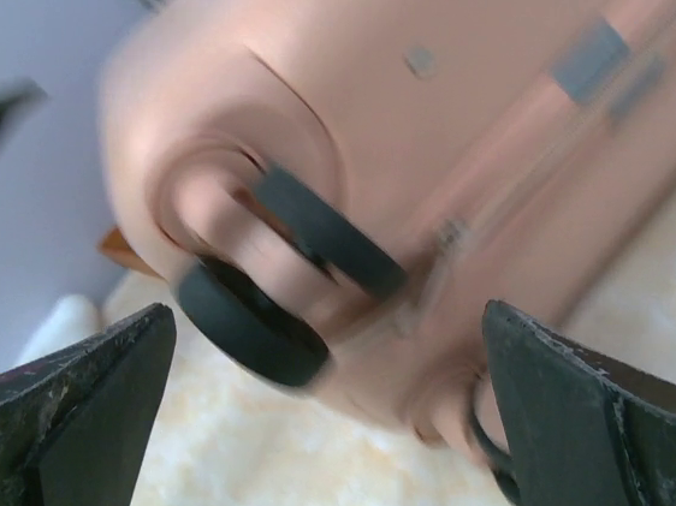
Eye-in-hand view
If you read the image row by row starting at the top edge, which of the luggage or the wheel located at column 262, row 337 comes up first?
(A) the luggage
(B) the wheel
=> A
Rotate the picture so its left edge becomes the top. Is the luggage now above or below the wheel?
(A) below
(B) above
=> A
